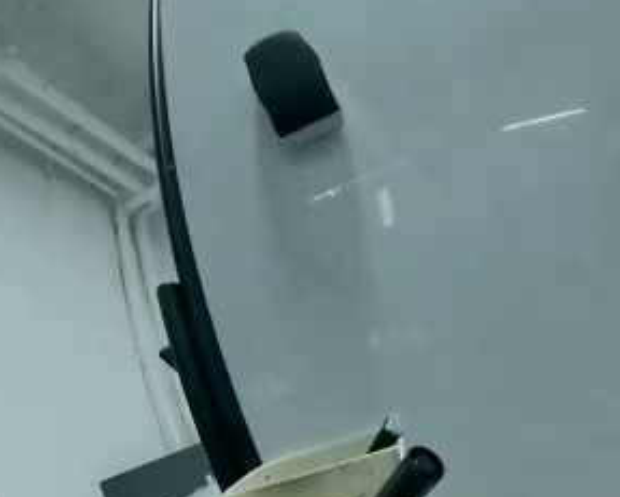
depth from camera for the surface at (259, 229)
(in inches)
I'd say 10.8in.
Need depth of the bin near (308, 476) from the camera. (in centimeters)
Maybe 15.8cm.
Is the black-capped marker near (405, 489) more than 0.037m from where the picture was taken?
Yes.
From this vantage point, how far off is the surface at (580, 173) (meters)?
Close to 0.211m.
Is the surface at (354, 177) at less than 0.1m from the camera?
No.
